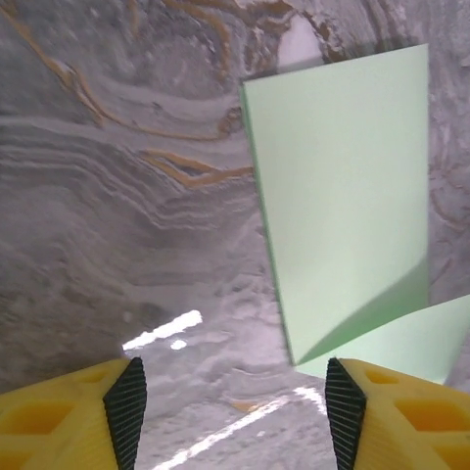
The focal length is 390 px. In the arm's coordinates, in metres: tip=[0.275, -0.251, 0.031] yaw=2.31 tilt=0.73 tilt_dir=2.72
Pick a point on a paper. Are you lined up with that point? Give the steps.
Paper: at (337, 131)
Going straight down, the gripper lands at: (191, 350)
Gap right in the picture ≈ 0.059 m
Gap up in the picture ≈ 0.063 m
Picture right, in the arm's axes = (cos(yaw), sin(yaw)) = (cos(2.31), sin(2.31)) = (-0.674, 0.739)
Picture up, in the arm's axes = (-sin(yaw), cos(yaw)) = (-0.739, -0.674)
Move = gap right × picture right + gap up × picture up = 0.059 × (-0.674, 0.739) + 0.063 × (-0.739, -0.674) = (-0.086, 0.001) m
Goal = tip + move = (0.275, -0.251) + (-0.086, 0.001) = (0.189, -0.250) m
Distance to move = √((-0.086)² + 0.001²) = 0.086 m
Lined up (within 0.02 m)? 0.086 ≥ 0.02, so no
